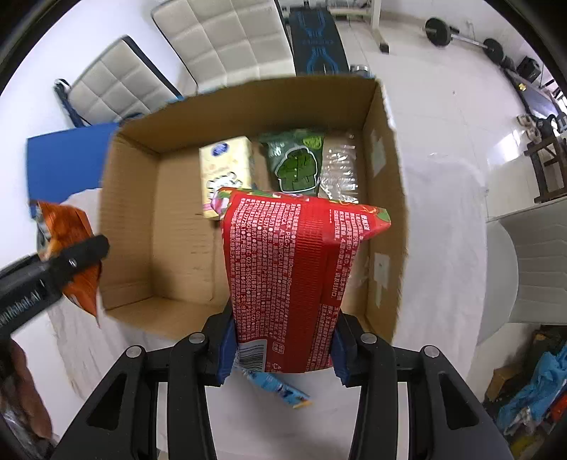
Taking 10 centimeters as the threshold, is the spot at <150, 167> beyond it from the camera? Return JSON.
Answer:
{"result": true}
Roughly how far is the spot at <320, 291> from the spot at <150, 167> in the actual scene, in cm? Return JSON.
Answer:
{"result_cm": 32.9}
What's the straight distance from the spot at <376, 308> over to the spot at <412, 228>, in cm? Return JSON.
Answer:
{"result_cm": 11.6}
